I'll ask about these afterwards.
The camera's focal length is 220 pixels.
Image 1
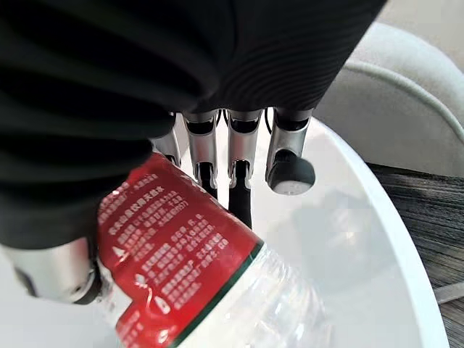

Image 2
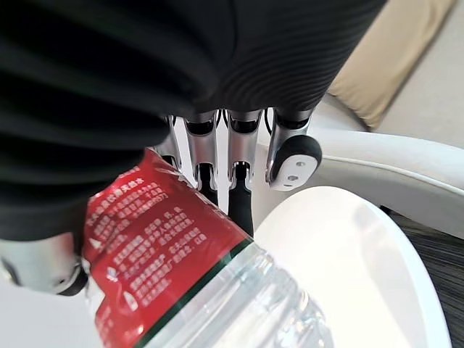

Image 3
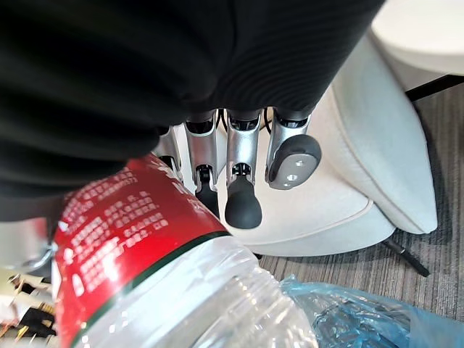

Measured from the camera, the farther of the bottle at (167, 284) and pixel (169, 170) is pixel (169, 170).
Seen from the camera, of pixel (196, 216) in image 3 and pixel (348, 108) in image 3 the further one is pixel (348, 108) in image 3.
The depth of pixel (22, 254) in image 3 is 0.08 metres.
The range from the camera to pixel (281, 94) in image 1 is 0.07 metres.
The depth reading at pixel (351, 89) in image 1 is 0.23 metres.
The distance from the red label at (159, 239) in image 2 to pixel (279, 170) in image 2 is 0.07 metres.
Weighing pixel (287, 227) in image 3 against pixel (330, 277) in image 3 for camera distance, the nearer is pixel (287, 227) in image 3.
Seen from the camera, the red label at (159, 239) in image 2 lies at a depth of 0.07 metres.
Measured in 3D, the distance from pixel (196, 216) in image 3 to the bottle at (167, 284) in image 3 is 0.02 metres.
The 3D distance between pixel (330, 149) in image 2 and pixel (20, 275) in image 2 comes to 0.44 metres.
